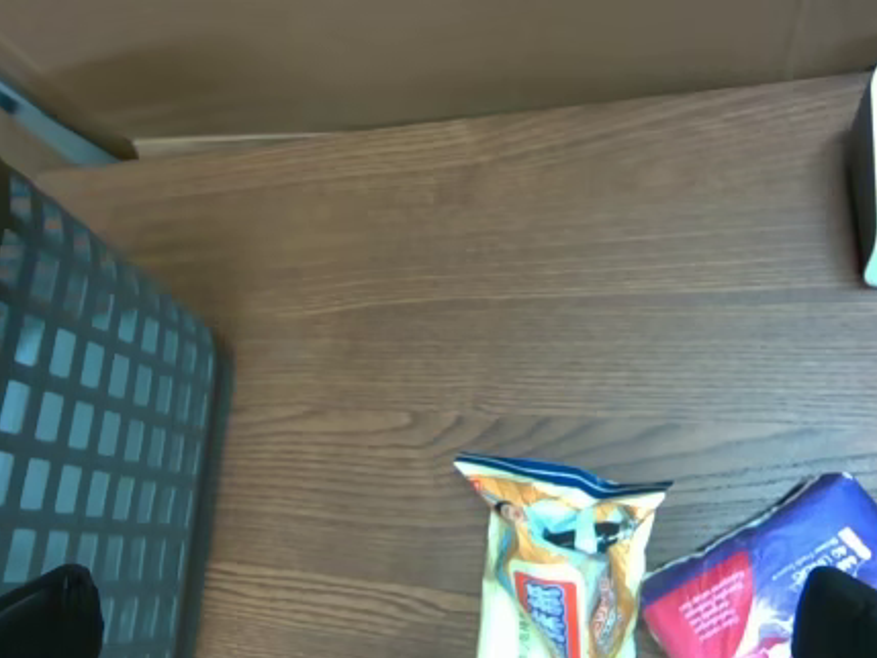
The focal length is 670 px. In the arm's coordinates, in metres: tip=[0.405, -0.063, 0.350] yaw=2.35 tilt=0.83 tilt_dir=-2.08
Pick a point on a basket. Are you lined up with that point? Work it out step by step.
Basket: at (5, 381)
Where the gripper would land if it went straight down: (586, 598)
Offset right in the picture ≈ -0.266 m
Offset up in the picture ≈ 0.100 m
Picture right, in the arm's axes = (cos(yaw), sin(yaw)) = (cos(2.35), sin(2.35)) = (-0.703, 0.711)
Picture up, in the arm's axes = (-sin(yaw), cos(yaw)) = (-0.711, -0.703)
Move = offset right × picture right + offset up × picture up = -0.266 × (-0.703, 0.711) + 0.100 × (-0.711, -0.703) = (0.116, -0.259) m
Goal = tip + move = (0.405, -0.063) + (0.116, -0.259) = (0.521, -0.322) m
Length of the move = √(0.116² + (-0.259)²) = 0.284 m
Lined up (within 0.02 m)? 0.284 ≥ 0.02, so no
